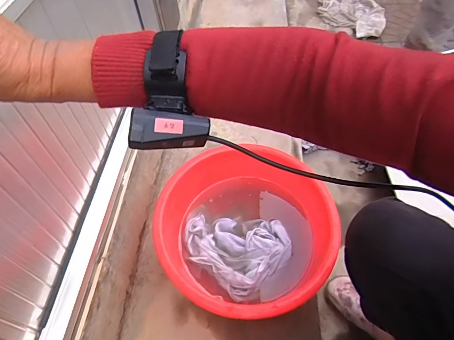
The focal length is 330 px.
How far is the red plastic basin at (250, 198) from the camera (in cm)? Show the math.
Edge pixels: (152, 232), (341, 232)
Actual span ≈ 40.2 cm
Apparent span = 341 − 152 = 189 px
Depth = focal length × actual span / apparent span = 330 × 40.2 / 189 = 70.2 cm
